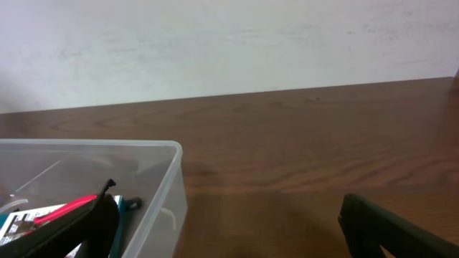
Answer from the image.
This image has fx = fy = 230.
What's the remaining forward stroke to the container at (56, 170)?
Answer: About 20.8 centimetres, forward only.
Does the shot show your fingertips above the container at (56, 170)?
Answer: No.
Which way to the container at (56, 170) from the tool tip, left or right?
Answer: I'm going with left.
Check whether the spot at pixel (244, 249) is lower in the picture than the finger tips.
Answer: Yes.
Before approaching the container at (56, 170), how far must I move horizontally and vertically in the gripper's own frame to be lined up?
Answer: Move the gripper 25.2 centimetres to the left and 12.6 centimetres down.
